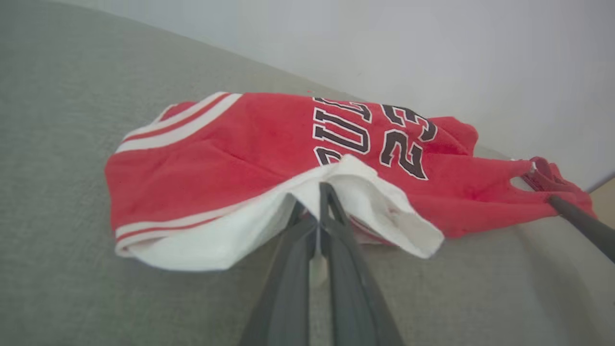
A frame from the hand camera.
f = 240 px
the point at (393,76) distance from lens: 59.2cm
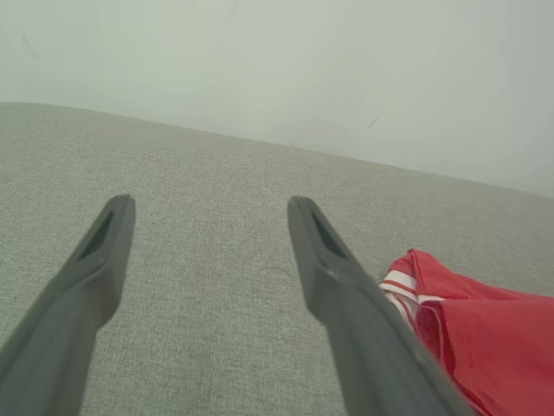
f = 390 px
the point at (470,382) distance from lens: 23.0cm
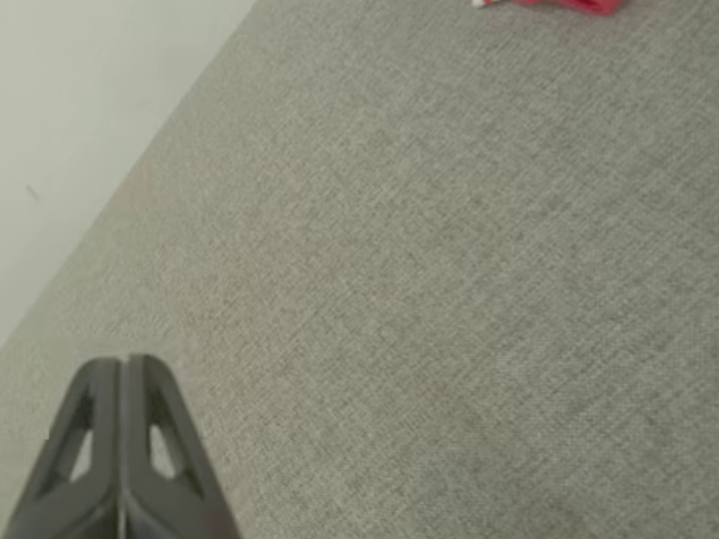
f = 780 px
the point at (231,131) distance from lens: 41.4cm
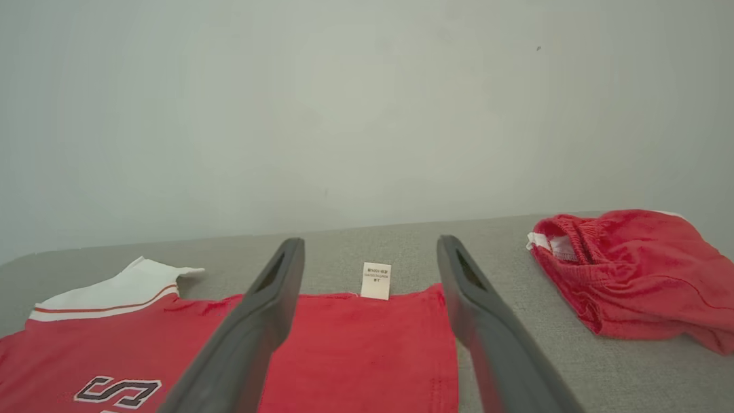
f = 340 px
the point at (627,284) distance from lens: 23.6cm
